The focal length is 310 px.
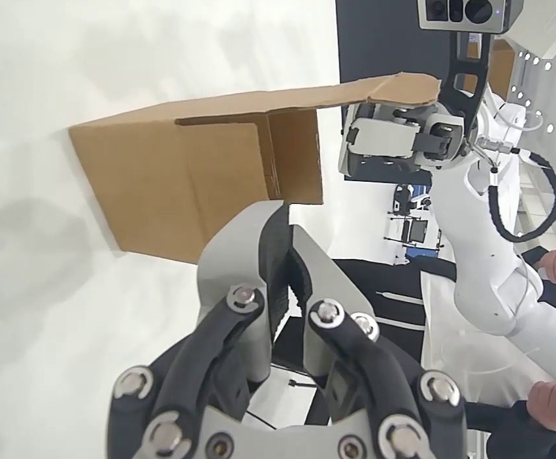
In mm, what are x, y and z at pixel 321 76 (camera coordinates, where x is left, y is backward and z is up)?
(-67, -477, 235)

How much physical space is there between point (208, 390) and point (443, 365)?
0.798 metres

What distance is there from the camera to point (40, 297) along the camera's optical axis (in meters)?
0.164

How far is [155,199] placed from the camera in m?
0.166

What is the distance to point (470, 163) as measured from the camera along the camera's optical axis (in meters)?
0.309

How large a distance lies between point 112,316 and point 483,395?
2.622 feet

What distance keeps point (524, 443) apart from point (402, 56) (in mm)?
1045

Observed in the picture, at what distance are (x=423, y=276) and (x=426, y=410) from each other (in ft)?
2.696

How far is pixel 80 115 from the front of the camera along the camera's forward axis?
0.174 metres

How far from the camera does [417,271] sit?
2.743 ft

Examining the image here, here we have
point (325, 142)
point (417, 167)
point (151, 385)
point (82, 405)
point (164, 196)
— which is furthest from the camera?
point (325, 142)

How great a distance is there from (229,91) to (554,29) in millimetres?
1090

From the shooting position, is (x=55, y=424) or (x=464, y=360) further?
(x=464, y=360)

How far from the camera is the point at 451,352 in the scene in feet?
2.303

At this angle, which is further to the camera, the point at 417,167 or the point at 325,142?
the point at 325,142

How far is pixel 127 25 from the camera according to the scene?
19.2cm

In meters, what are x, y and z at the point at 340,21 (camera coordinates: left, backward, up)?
(-0.203, -0.990, 0.673)

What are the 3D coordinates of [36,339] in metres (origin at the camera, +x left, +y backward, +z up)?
(0.129, -0.163, -0.059)

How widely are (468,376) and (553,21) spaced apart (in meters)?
1.002

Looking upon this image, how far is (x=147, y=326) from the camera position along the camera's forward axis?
23.0 centimetres

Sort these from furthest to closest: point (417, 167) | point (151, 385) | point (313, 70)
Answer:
point (313, 70), point (417, 167), point (151, 385)

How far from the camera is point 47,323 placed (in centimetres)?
16.8

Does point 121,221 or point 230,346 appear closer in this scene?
point 230,346
